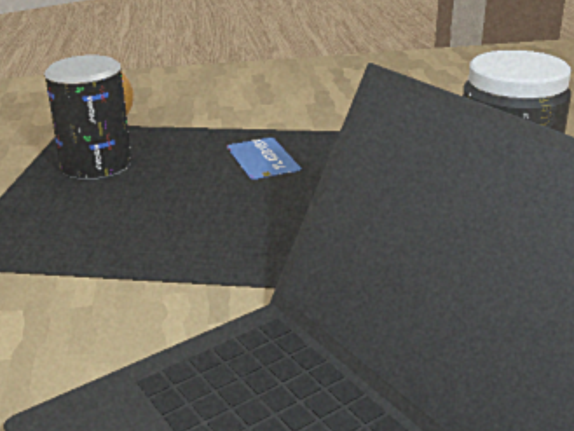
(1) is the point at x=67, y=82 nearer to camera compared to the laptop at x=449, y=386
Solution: no
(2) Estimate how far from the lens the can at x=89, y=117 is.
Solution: 72.0 cm
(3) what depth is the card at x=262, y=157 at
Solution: 79.6 cm
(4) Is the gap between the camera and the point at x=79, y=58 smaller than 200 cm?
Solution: yes
